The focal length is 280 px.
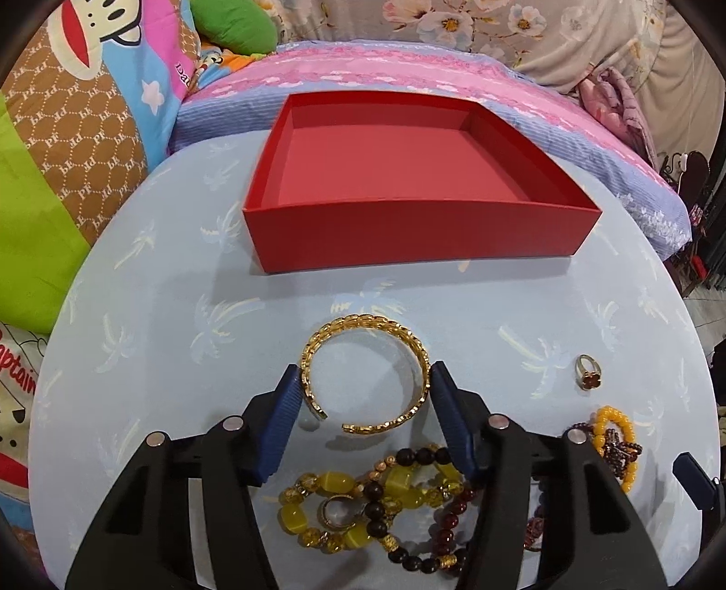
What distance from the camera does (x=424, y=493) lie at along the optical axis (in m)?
0.097

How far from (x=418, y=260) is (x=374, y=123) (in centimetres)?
23.0

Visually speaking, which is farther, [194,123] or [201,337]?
[194,123]

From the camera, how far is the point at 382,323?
0.460 ft

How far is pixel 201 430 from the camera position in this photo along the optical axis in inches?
4.29

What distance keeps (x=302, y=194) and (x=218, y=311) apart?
0.114 m

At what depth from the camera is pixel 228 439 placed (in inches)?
2.57

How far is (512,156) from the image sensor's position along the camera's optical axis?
0.799ft

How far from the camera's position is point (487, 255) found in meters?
0.173

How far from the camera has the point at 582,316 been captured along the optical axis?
15.3 cm

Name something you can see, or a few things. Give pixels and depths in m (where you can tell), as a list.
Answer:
- gold cuff bangle (366, 373)
- yellow bead bracelet (345, 505)
- red box (409, 236): 0.151 m
- cartoon blanket (67, 149)

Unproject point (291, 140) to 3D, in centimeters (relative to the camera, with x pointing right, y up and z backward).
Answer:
(-7.9, 17.0, -27.0)

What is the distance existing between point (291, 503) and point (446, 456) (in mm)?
68

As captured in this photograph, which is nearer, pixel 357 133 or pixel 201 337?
pixel 201 337

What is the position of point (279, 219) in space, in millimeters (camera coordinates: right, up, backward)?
(-41, 37, -130)

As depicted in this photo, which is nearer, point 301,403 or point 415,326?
point 301,403

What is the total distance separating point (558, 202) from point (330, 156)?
0.717 feet

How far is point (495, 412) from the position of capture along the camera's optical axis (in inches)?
4.73
